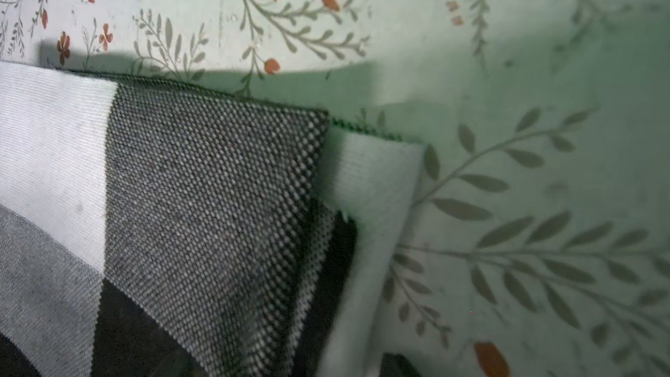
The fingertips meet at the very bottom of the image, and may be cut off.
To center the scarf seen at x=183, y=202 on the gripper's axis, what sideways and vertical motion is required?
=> Left: 36 millimetres; up: 29 millimetres
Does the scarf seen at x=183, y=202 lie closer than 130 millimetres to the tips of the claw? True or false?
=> True
